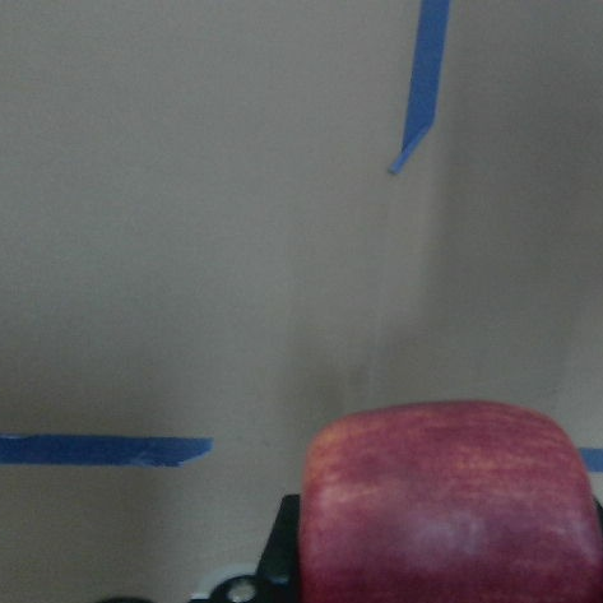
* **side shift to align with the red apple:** 0.4 cm to the right
